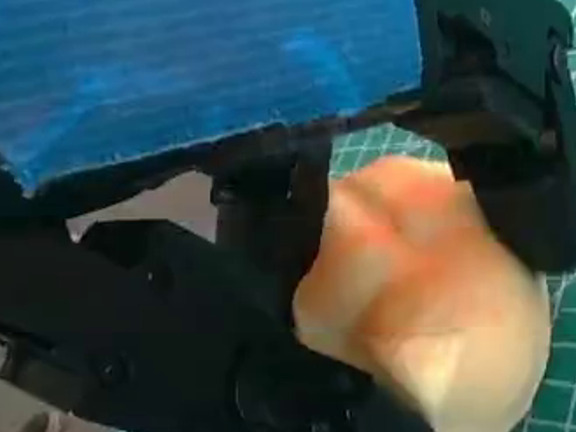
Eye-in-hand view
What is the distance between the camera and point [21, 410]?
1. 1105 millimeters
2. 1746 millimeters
2
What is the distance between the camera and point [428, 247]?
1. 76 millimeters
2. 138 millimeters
2
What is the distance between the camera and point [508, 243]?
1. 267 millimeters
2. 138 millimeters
2
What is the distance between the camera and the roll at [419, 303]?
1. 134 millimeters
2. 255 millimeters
1
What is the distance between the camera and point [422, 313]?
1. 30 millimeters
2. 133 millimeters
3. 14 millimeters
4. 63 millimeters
2
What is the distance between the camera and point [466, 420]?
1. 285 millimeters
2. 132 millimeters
2
